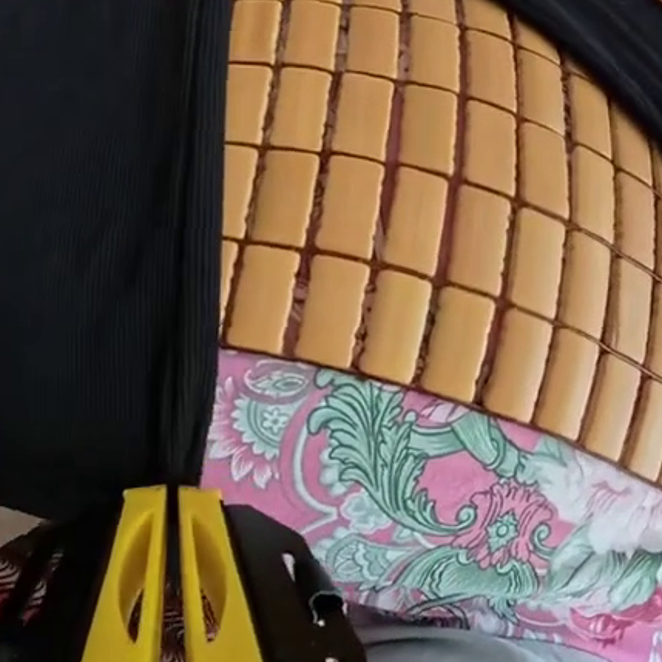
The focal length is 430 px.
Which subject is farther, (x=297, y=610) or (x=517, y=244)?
(x=517, y=244)

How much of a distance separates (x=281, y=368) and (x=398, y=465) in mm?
54

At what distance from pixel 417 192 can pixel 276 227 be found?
5.0 centimetres

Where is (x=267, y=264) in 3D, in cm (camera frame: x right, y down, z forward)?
(-2.0, -2.3, 15.0)

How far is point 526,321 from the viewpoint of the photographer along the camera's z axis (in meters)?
0.153

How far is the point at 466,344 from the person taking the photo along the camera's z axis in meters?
0.152

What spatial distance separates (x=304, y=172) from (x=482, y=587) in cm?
17.2

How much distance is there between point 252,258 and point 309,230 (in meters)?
0.021

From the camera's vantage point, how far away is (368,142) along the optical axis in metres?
0.155

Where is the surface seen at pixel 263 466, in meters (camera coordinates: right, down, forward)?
(-0.024, 0.048, 0.151)

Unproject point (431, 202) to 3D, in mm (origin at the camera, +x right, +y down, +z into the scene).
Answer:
(36, -45, 154)

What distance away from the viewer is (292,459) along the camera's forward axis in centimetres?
15.1

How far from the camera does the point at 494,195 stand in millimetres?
156

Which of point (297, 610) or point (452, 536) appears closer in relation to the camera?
point (297, 610)

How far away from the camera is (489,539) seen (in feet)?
0.512

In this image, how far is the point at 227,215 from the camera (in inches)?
6.01

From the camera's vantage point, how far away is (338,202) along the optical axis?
6.01 inches

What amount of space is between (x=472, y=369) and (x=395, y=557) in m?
0.077

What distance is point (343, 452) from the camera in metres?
0.152

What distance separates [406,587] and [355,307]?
11.3cm

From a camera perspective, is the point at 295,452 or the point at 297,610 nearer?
the point at 297,610
